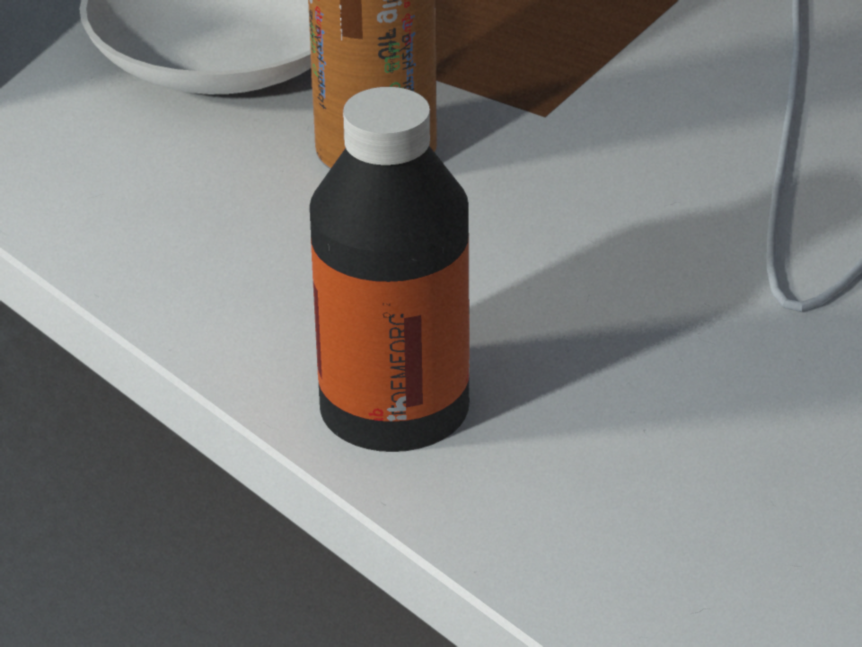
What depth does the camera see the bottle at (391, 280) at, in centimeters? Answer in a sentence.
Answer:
I'd estimate 85.4 cm.
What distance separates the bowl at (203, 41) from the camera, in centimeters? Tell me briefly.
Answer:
Approximately 113.1 cm.
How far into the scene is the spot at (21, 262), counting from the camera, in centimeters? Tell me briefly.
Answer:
About 100.1 cm.
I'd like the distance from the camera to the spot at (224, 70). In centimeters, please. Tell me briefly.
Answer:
111.1 cm.
